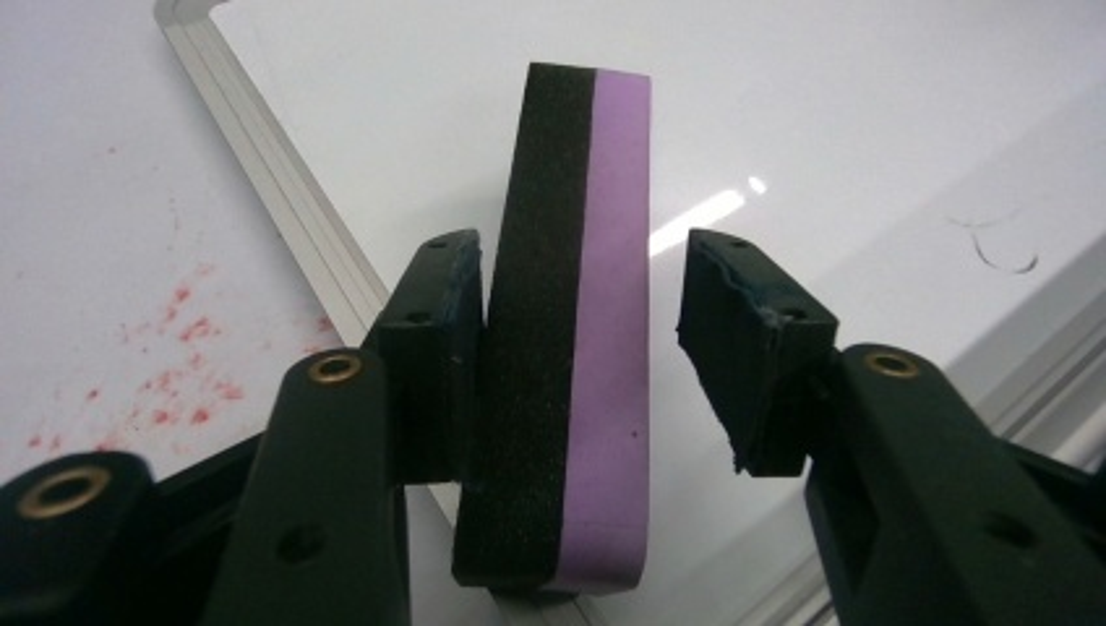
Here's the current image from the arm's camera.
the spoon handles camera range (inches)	No spoon handles visible
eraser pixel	(575,324)
